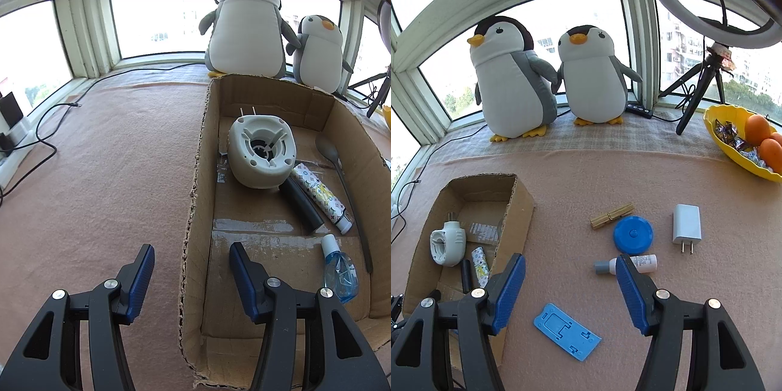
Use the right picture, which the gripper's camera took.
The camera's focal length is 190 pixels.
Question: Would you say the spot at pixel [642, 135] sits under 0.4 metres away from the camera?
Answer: yep

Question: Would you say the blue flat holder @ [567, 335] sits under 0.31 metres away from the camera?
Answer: yep

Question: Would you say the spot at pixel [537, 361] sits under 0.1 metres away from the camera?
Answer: nope

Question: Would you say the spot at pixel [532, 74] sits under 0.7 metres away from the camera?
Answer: yep

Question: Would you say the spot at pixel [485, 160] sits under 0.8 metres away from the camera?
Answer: yep

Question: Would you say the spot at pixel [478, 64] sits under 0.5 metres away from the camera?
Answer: yep

